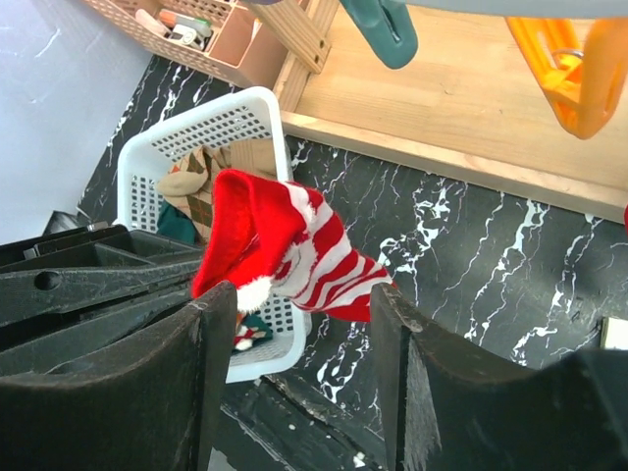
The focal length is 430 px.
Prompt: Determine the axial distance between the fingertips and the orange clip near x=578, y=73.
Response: Approx. 2.6 cm.

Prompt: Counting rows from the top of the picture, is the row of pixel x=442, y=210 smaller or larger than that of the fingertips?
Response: The row number is smaller for pixel x=442, y=210.

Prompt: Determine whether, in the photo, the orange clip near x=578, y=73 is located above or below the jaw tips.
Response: The orange clip near x=578, y=73 appears above the jaw tips in the photo.

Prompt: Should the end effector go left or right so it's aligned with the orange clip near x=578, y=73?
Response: For the orange clip near x=578, y=73, it's right.

